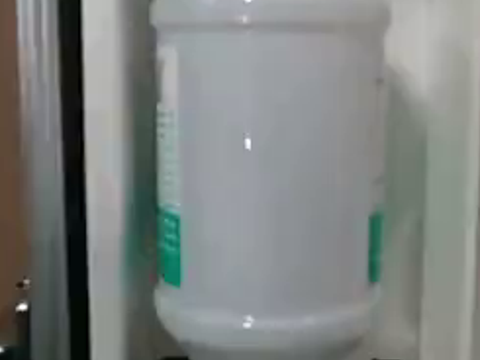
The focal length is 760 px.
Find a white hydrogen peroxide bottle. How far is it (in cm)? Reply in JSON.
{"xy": [269, 180], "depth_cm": 12.5}
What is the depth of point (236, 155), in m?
0.124
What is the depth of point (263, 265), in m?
0.127
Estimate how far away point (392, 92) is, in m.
0.173
